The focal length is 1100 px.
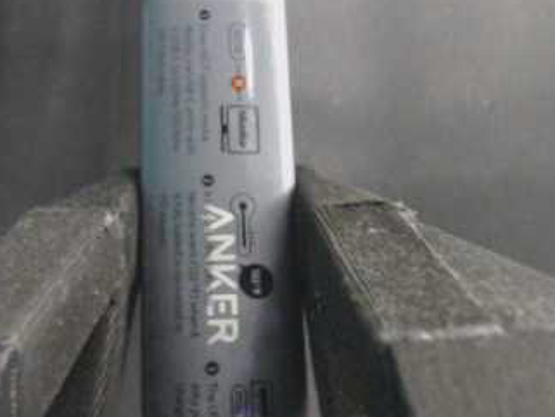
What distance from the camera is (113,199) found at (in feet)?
0.454

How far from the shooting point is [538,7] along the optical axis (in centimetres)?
25.7

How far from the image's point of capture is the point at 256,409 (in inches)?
5.70

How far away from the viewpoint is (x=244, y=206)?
149 millimetres

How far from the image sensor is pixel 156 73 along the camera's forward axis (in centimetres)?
15.4

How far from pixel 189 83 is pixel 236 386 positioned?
0.137 ft

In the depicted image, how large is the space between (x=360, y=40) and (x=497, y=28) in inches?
1.28

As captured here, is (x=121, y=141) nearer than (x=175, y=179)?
No

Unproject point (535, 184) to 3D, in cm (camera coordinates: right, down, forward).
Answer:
(5.9, -0.6, 25.3)

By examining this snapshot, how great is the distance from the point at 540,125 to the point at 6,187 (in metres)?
0.121

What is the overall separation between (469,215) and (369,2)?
54 millimetres

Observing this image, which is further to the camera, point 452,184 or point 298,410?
point 452,184

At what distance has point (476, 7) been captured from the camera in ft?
0.838

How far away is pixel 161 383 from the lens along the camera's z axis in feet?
0.480

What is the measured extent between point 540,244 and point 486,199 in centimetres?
1.6

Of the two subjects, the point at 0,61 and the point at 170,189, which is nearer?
the point at 170,189

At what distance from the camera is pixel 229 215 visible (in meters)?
0.149

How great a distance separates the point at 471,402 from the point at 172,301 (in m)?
0.073

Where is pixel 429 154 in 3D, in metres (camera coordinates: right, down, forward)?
(0.034, -0.012, 0.250)

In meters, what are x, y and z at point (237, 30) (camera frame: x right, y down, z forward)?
(-0.006, -0.025, 0.154)

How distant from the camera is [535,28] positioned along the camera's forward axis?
25.7 cm
